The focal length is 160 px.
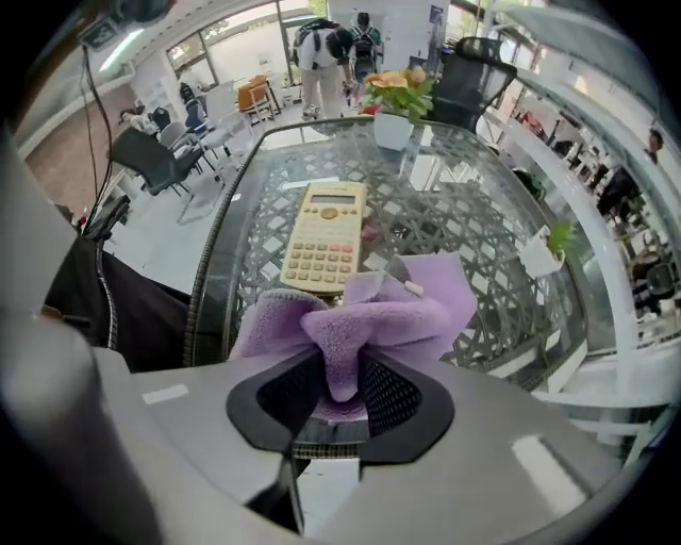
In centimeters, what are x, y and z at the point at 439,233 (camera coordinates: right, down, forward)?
(13.2, -4.3, 19.3)

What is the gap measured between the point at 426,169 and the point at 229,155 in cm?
210.4

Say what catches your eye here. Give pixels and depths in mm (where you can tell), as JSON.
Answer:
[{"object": "calculator", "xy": [325, 235], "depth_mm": 161}, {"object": "purple cloth", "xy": [367, 319]}]

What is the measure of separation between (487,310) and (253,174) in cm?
43.1

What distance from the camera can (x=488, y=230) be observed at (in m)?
0.191

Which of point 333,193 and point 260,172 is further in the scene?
point 260,172

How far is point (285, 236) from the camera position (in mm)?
201

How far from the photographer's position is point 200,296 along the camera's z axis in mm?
161

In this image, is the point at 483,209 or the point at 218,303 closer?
the point at 218,303

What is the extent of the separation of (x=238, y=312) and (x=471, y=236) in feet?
1.038

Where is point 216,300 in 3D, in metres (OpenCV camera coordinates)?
(-0.152, 0.043, 0.163)

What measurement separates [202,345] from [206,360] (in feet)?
0.060

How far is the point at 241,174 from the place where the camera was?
0.854 ft

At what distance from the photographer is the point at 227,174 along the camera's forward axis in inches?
55.86

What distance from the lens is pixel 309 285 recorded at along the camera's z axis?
0.145 m

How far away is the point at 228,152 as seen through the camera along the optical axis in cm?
133.9

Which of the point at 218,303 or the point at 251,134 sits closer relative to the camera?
the point at 218,303

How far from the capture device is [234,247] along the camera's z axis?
195mm
